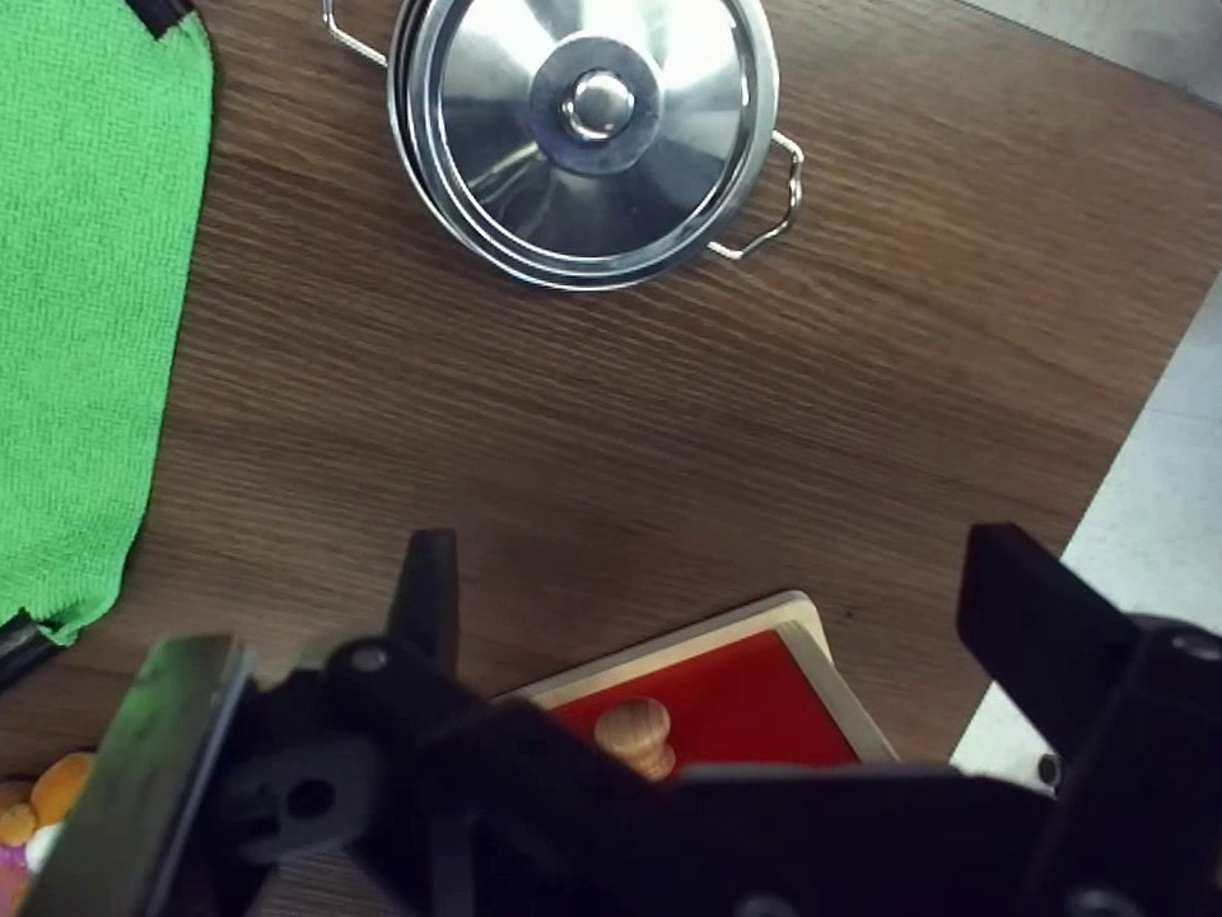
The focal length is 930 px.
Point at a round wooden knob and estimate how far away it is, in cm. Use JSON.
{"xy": [633, 727], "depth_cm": 28.3}
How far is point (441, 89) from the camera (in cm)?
24.5
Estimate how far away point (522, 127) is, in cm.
24.9
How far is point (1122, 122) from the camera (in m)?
0.295
